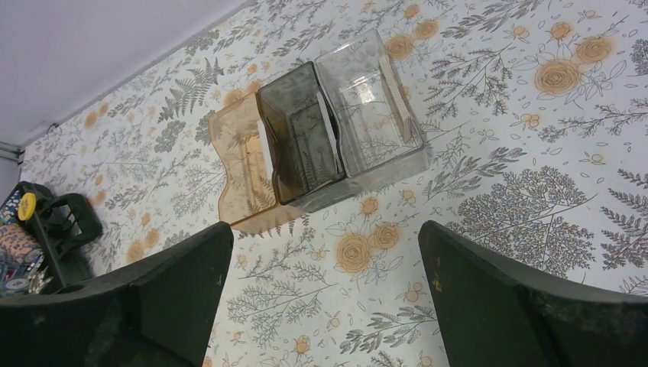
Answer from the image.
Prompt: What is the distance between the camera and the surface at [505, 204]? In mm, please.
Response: 322 millimeters

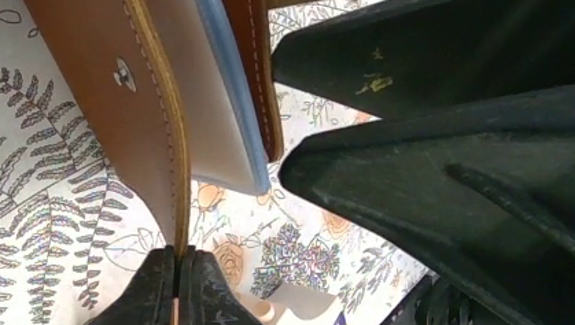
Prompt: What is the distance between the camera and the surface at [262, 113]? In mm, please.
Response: 159 millimeters

